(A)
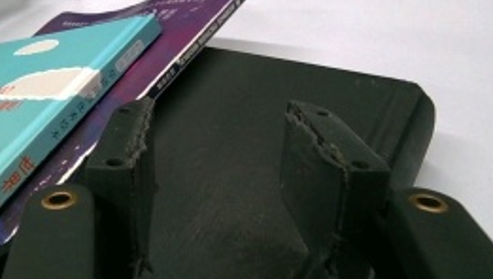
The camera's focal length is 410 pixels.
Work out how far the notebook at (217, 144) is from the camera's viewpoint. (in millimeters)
156 mm
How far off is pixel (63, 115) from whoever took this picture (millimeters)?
150 mm
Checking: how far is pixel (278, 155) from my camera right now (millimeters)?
148 mm
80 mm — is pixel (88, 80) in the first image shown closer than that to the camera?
No
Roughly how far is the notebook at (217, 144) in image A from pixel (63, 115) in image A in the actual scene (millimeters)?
61 mm
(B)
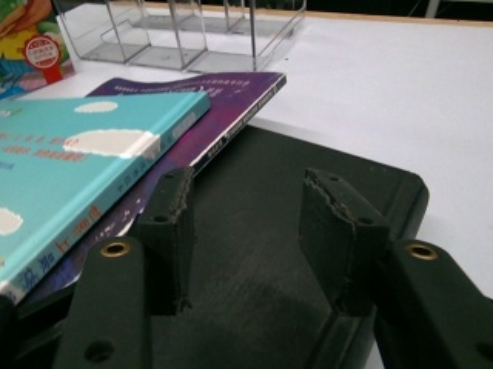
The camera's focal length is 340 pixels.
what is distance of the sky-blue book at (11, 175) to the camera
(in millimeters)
165 mm
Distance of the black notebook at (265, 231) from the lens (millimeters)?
144 mm
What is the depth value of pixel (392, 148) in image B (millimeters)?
233 mm
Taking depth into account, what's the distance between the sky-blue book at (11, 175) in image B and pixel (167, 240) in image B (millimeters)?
143 mm
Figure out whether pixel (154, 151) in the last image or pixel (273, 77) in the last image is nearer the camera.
Pixel (154, 151) in the last image
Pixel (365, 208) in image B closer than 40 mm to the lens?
No
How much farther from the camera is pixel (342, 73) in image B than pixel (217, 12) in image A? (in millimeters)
118 mm
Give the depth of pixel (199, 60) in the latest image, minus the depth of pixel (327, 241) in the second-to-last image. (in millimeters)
266 mm
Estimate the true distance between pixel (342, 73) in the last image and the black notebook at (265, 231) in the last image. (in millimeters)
221 mm
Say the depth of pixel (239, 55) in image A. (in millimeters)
192 mm
